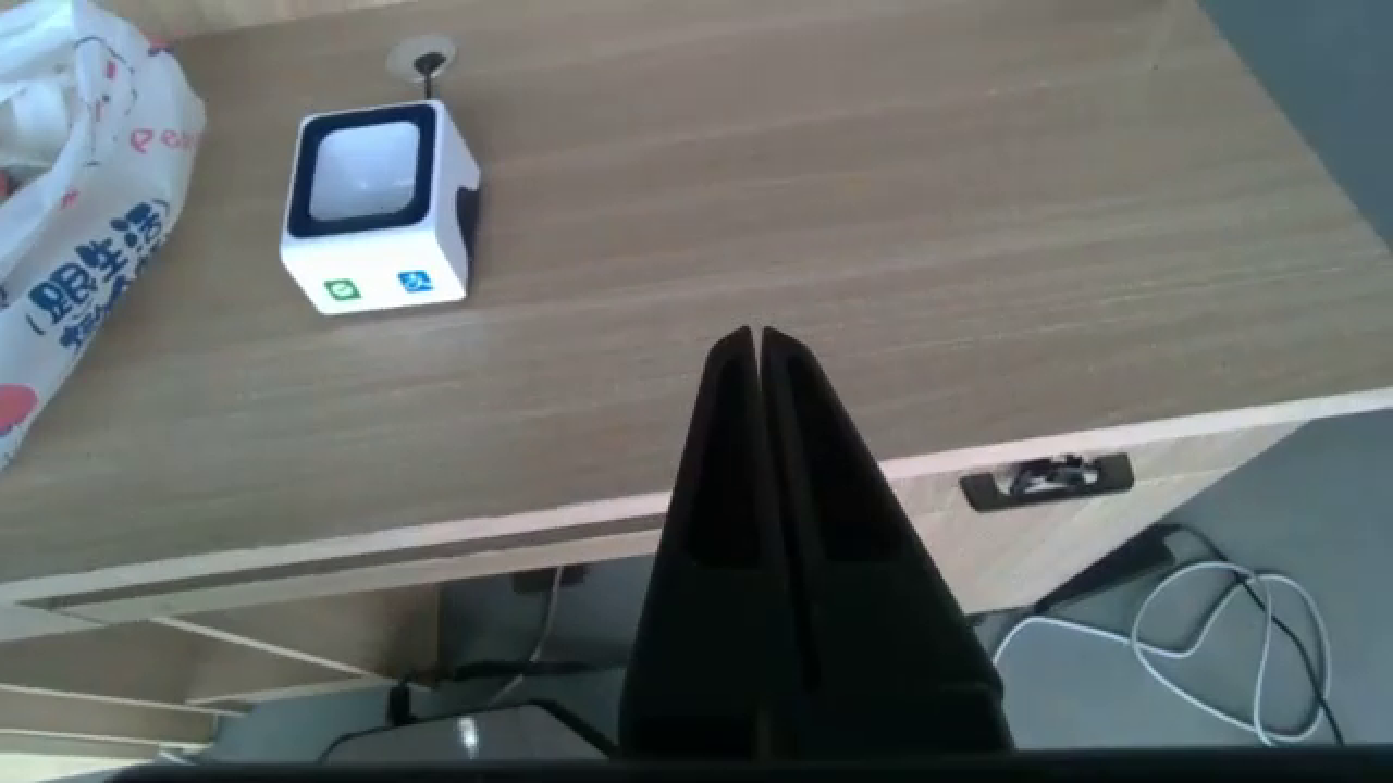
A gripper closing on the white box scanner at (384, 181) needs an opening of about 107 mm.
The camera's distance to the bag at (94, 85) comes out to 434 mm.
